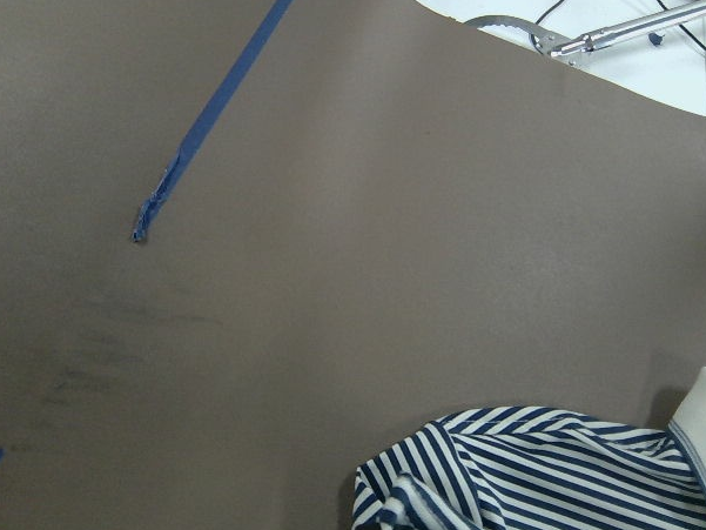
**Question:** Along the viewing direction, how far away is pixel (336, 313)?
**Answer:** roughly 26.8 centimetres

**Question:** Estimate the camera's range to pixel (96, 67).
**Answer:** roughly 31.0 centimetres

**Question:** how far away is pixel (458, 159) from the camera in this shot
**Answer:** roughly 33.3 centimetres

